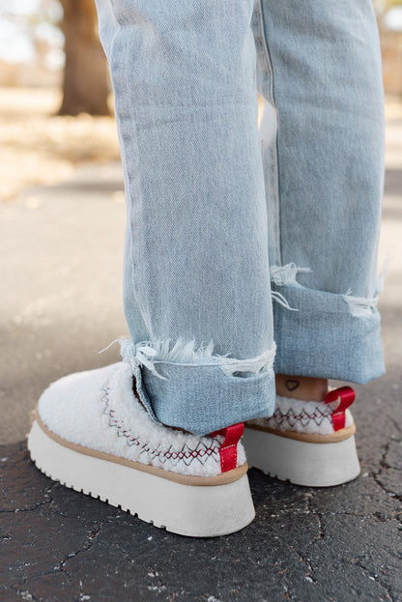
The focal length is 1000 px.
Distance, the thick white sole at (146, 490) to the white sneaker boot at (140, 455)?
Answer:
34 mm
What's the camera's distance to the white sneaker boot at (140, 455)?
Answer:
990 mm
What depth would a depth sensor at the camera report for the spot at pixel (157, 409)?
Answer:
962 mm
Guess how far the rolled cuff at (204, 396) is from the lens.
Answer:
924 mm
How much distance lies between the rolled cuff at (204, 396) and the spot at pixel (127, 387), point to point?
Answer:
125 mm
I'm checking: the thick white sole at (146, 490) further than 400 mm from the camera? Return a boolean.
Answer:
true
